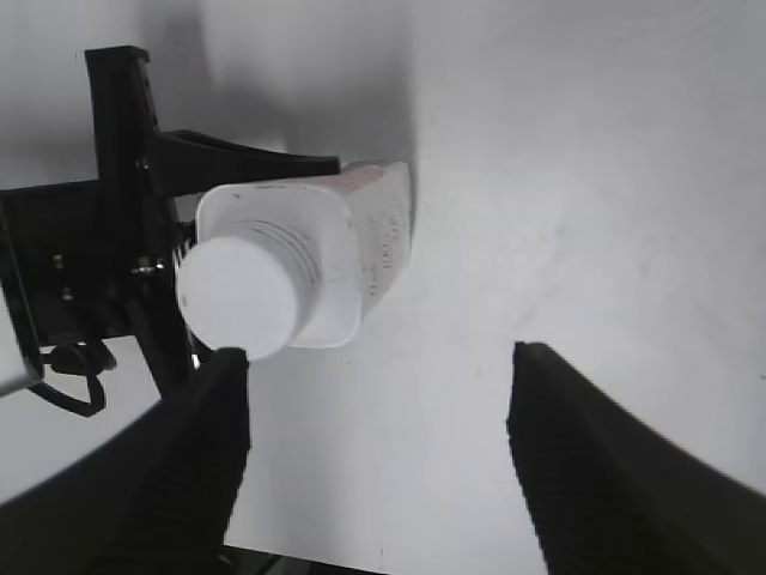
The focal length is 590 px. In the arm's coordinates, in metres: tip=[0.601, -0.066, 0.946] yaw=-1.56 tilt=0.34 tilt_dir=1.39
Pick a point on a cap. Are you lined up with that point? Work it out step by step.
Cap: at (243, 295)
Where the gripper would land: (489, 201)
Offset right in the picture: about -0.054 m
Offset up in the picture: about -0.002 m
Picture right, in the arm's axes = (cos(yaw), sin(yaw)) = (cos(-1.56), sin(-1.56)) = (0.011, -1.000)
Picture up, in the arm's axes = (-sin(yaw), cos(yaw)) = (1.000, 0.011)
Move = offset right * picture right + offset up * picture up = -0.054 * (0.011, -1.000) + (-0.002) * (1.000, 0.011) = (-0.003, 0.054) m
New position = tip + move = (0.601, -0.066) + (-0.003, 0.054) = (0.598, -0.012) m
Distance to move = sqrt((-0.003)^2 + 0.054^2) = 0.054 m
Lined up (within 0.02 m)? 0.054 >= 0.02, so no
